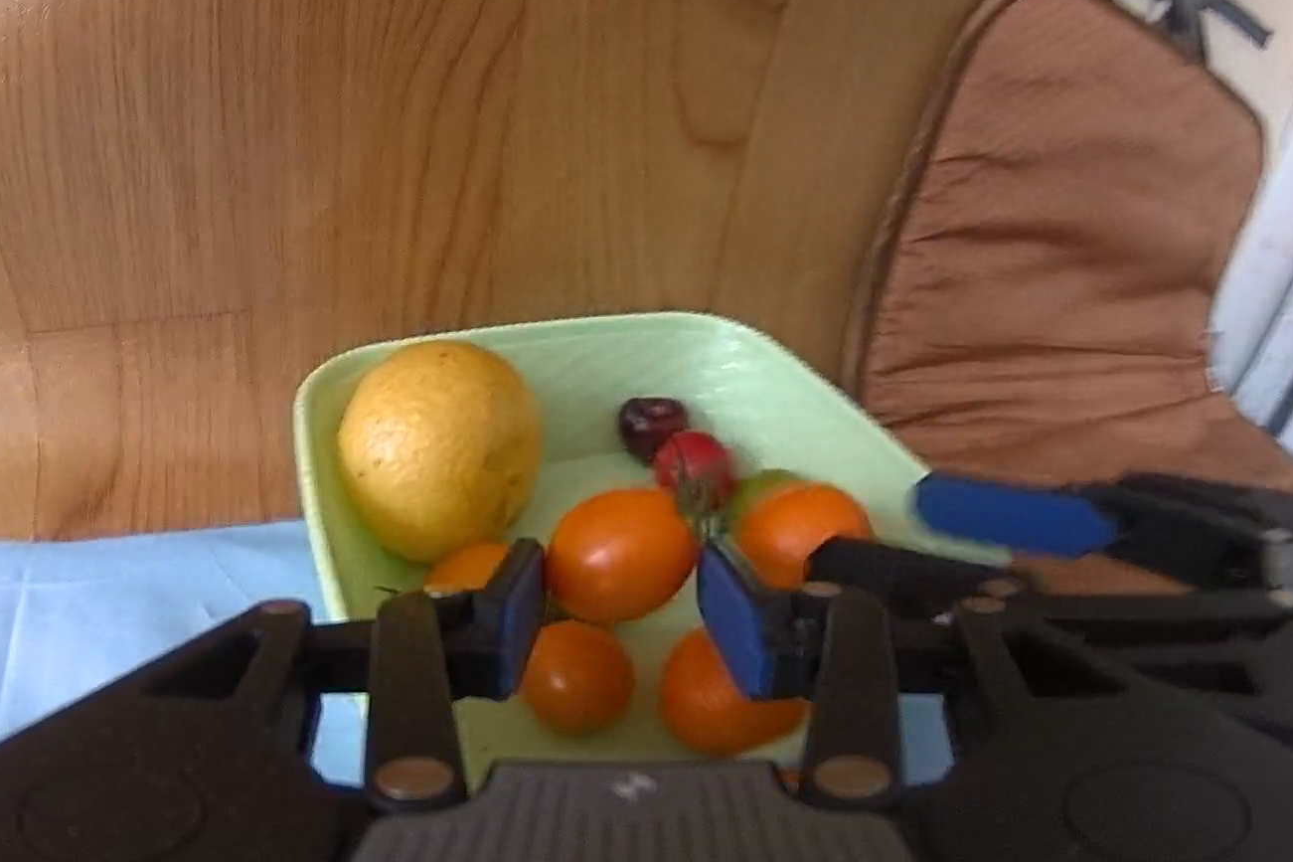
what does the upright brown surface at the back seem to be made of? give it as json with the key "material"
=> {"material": "wood"}
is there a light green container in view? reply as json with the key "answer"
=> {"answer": "yes"}
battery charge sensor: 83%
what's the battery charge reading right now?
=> the battery charge is at 83%.
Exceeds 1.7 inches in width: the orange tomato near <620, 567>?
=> no
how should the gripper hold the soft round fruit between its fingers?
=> gently, without squeezing hard
